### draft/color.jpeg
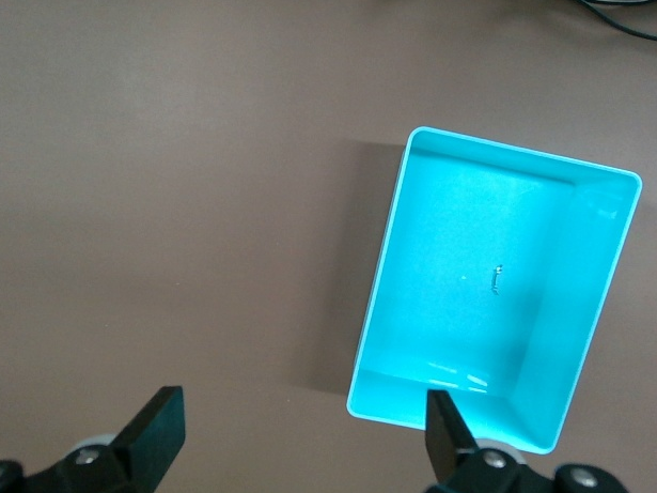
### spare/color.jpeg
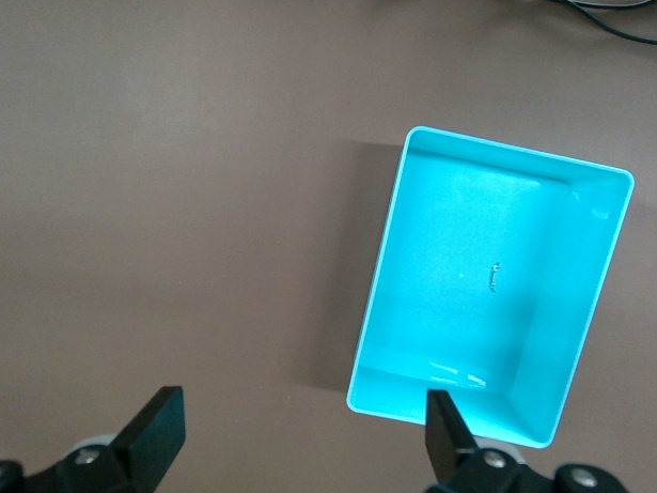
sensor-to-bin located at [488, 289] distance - 21.4 in
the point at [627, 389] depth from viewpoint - 21.9 in
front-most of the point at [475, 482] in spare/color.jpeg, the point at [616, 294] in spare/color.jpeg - The point at [475, 482] in spare/color.jpeg
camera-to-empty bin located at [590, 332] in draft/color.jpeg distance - 17.4 in
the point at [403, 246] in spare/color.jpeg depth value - 21.3 in
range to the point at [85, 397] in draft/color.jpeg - 22.8 in
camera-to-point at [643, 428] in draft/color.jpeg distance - 21.8 in
